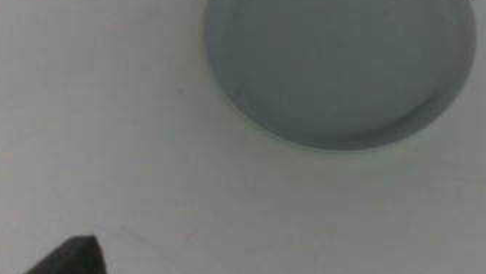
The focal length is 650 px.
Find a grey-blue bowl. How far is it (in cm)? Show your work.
Position in the image: (340, 28)
Opposite edges: (203, 33), (475, 33)
Apparent size = 475 − 203 = 272 px
Real size ≈ 19.6 cm
Depth = focal length × real size / apparent size = 650 × 19.6 / 272 = 46.8 cm
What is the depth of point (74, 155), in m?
0.437
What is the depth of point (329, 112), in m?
0.447
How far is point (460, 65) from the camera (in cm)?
46.3
